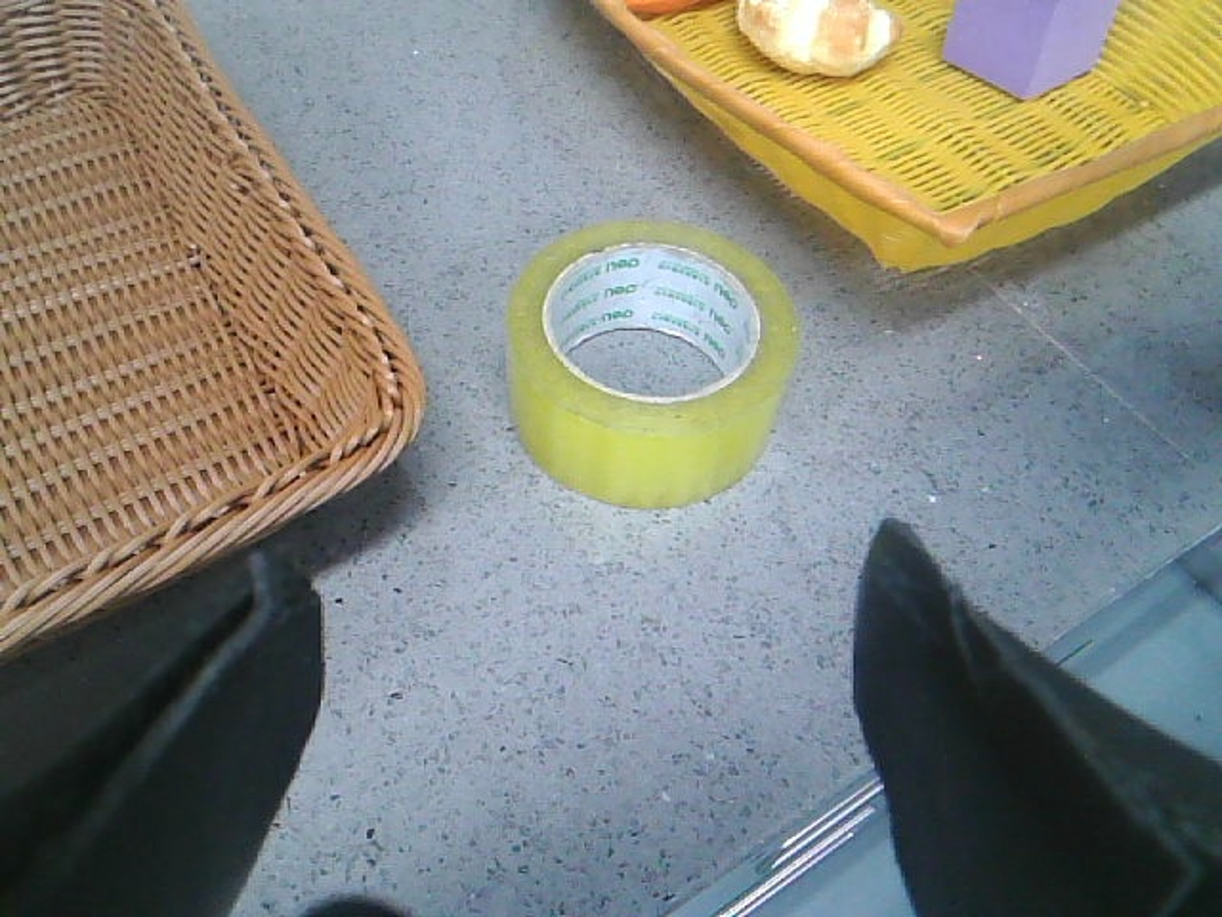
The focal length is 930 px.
[request] To push the purple block at pixel x=1028, y=46 off the nearer of the photo's left and right edges, which side of it do I poke, right or left?
[reply] left
[request] Suppose the purple block at pixel x=1028, y=46 stays put and the yellow-green tape roll at pixel x=631, y=449 is blown away from it. Would the yellow-green tape roll at pixel x=631, y=449 drift to the right in the photo?
[reply] no
[request] If a grayscale depth render shows close things white and distant things black, which would be blacker, the purple block at pixel x=1028, y=46 or the yellow-green tape roll at pixel x=631, y=449?
[reply] the purple block
[request] A laser rangefinder at the camera fires one pulse that strikes both the purple block at pixel x=1028, y=46 and the yellow-green tape roll at pixel x=631, y=449. Does the reflection off the purple block at pixel x=1028, y=46 come back earlier?
[reply] no
[request] If the photo were flipped upside down, which of the yellow-green tape roll at pixel x=631, y=449 or the purple block at pixel x=1028, y=46 would end up nearer the top edge?
[reply] the yellow-green tape roll
